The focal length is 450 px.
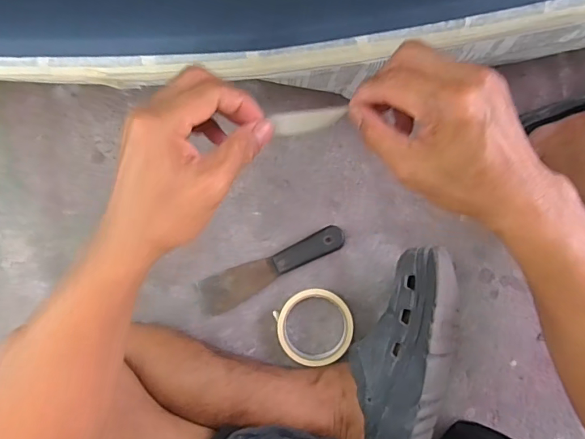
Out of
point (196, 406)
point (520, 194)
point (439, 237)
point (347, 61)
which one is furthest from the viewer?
point (439, 237)

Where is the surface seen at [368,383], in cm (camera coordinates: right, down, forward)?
(8.5, 18.3, 49.8)

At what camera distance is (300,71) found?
1.367 feet

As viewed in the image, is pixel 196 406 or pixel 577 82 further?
pixel 577 82

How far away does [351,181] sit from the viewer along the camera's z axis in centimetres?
58.9

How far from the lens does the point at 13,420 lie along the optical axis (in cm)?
26.6

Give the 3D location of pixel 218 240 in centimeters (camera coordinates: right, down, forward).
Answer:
(-9.9, 2.8, 59.6)

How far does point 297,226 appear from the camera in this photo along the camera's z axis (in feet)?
1.933

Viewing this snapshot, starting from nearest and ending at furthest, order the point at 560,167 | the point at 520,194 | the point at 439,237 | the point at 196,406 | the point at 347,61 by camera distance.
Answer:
1. the point at 520,194
2. the point at 347,61
3. the point at 196,406
4. the point at 560,167
5. the point at 439,237

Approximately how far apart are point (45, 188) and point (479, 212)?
55.2 centimetres

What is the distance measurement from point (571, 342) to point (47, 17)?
1.604 feet

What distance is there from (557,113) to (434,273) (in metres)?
0.252

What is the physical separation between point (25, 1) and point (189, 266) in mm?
344

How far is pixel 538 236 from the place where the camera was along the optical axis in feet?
0.884

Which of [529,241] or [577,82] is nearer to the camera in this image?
[529,241]

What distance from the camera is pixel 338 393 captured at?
516 mm

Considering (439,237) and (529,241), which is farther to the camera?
(439,237)

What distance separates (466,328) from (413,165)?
1.209 feet

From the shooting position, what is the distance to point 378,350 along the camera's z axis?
0.498 meters

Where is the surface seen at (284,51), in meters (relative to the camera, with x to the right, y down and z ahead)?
(-0.007, -0.150, 0.397)

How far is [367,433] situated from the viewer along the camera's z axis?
1.603 feet

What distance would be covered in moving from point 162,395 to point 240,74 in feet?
1.065

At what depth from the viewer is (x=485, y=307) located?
57.2 cm
